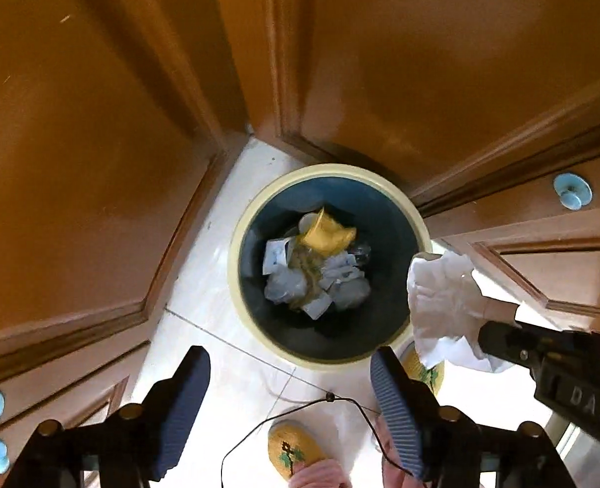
<question>If you measured straight from the spot at column 432, row 279 to the spot at column 312, row 480 with a ruler, what would you get? Reply in plain English.</question>
<answer>Around 49.5 cm.</answer>
<question>Which is further into the scene, the spot at column 308, row 213 or the spot at column 174, row 35? Reply in plain English.</question>
<answer>The spot at column 308, row 213 is further.</answer>
<question>Can you tell how far the spot at column 432, row 279 is from the camera? Reply in plain English.</question>
<answer>Looks like 18.6 cm.</answer>
